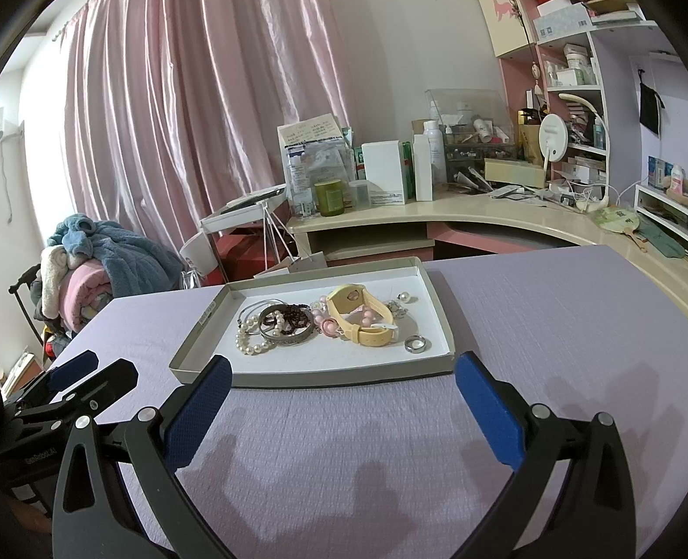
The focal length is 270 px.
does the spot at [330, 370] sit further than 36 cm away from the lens no
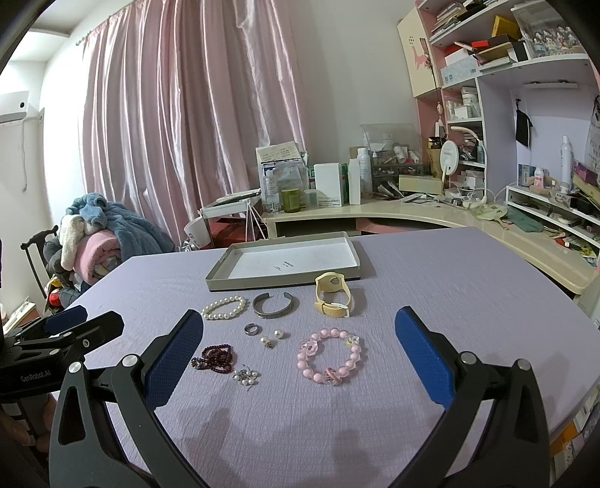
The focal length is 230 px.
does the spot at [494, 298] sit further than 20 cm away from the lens yes
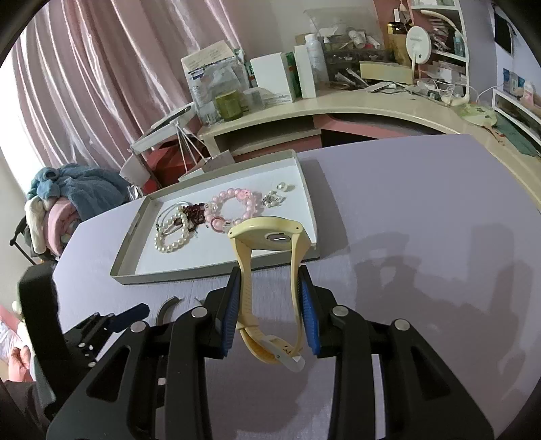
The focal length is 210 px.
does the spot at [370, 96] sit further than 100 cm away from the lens no
